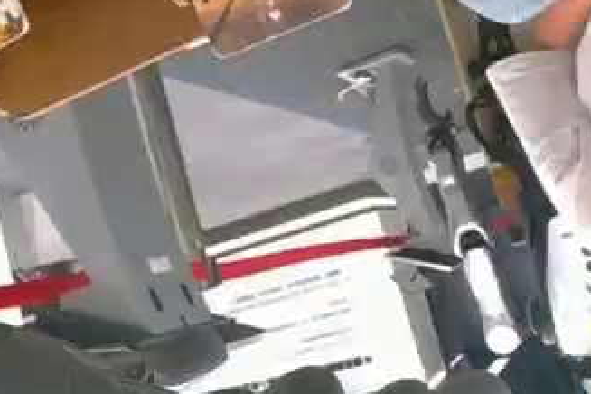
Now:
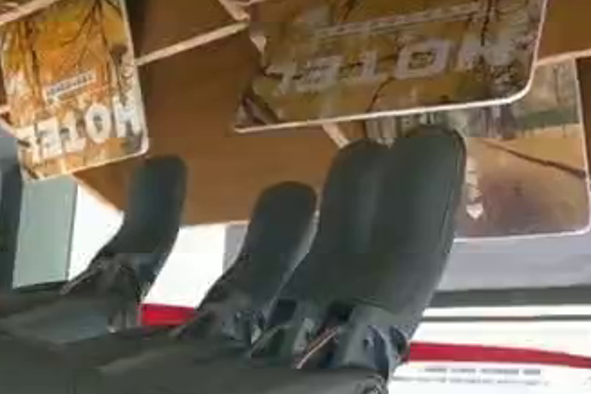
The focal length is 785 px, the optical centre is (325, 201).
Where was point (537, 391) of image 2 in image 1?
[341, 289]
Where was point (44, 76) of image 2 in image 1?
out of view
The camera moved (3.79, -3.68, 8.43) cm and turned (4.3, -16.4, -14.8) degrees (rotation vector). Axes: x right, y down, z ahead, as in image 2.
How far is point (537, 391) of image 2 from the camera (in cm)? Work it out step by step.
In image 1: (341, 289)
Lens distortion: small
Corrected for the turn = (341, 289) rotated by (-4.3, 16.4, 14.8) degrees = (540, 386)
Disparity in y = 386 - 391 = -5 px, too small to triangulate
Estimated depth ~ 603.1 cm
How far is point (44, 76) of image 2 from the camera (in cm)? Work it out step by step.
In image 1: out of view, so can't triangulate
Estimated depth ~ 21.1 cm
